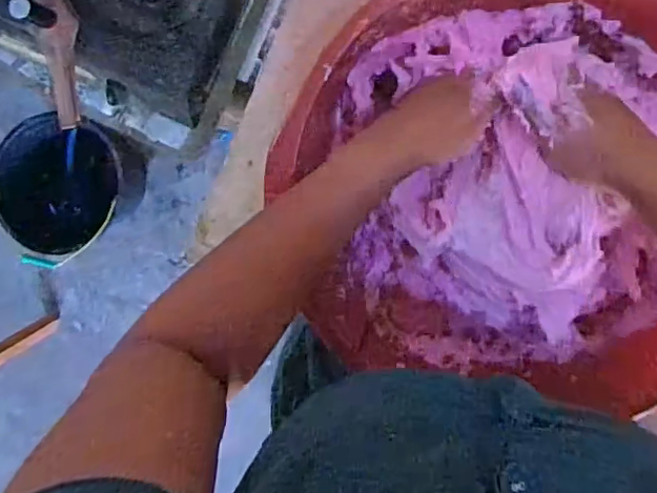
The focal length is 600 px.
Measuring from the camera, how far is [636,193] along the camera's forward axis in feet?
1.299

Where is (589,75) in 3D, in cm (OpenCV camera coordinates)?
(21.5, -14.2, 47.1)

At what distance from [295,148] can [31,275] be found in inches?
71.48

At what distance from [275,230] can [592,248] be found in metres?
0.241

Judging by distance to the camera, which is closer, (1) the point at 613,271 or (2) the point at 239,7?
(1) the point at 613,271

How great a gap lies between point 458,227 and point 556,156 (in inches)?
3.91

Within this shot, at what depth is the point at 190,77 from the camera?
1.029 m

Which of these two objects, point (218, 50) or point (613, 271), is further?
point (218, 50)

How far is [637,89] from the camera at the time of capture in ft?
1.624

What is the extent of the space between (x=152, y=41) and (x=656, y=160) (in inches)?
33.88

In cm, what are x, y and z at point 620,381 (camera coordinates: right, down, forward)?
(22.7, 10.2, 47.6)

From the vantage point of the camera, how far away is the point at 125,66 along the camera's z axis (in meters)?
1.047

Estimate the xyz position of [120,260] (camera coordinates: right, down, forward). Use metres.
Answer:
(-0.577, 0.028, 1.692)

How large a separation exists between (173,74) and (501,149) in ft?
2.385

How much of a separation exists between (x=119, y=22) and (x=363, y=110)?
678 mm

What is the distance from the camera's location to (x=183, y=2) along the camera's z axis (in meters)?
0.986

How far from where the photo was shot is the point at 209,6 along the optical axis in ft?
3.249

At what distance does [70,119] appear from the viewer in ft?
3.314

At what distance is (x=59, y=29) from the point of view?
39.26 inches

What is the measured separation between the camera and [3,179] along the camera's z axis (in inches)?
57.94
